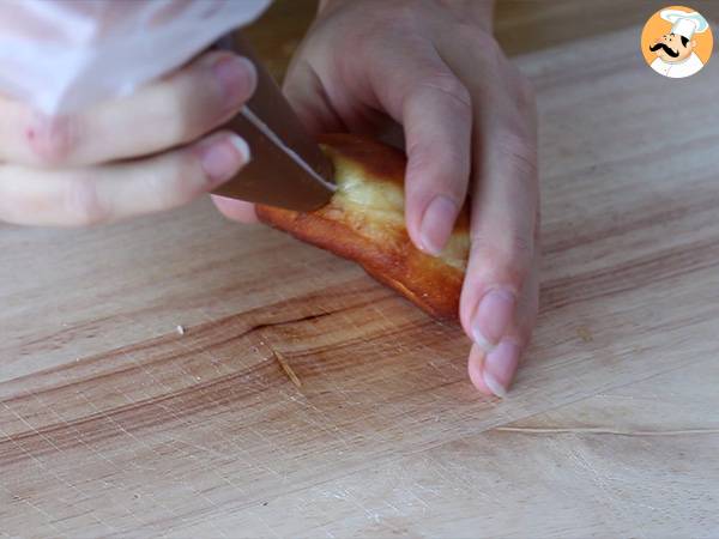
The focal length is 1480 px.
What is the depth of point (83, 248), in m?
0.445
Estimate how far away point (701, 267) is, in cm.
43.2
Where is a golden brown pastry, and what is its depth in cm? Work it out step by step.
Pixel: (379, 225)
Edges: (321, 144), (458, 300)
Size in the image = √((458 − 321)² + (300 − 144)²) = 208 px
True size ≈ 5.8 cm
Distance from the camera = focal length × true size / size in the image = 1480 × 5.8 / 208 = 41.3 cm
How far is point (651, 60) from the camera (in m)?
0.513
